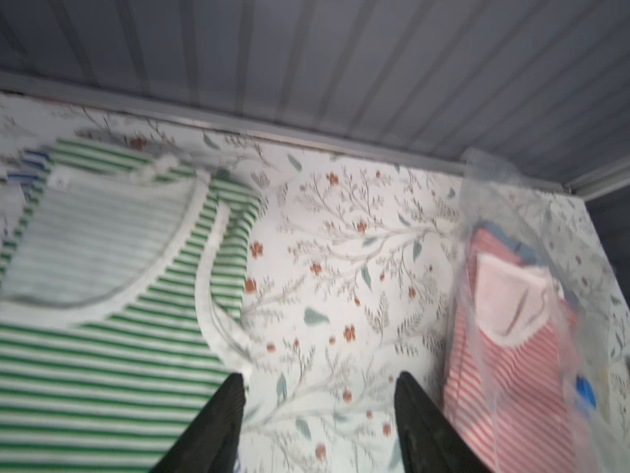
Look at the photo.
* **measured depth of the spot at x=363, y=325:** 31.9 centimetres
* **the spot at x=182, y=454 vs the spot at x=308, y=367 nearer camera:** the spot at x=182, y=454
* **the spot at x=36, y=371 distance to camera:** 20.0 centimetres
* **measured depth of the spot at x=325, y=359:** 29.2 centimetres
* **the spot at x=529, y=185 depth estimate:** 54.1 centimetres
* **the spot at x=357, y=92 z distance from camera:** 35.7 centimetres
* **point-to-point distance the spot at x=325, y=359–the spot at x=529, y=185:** 54.8 centimetres
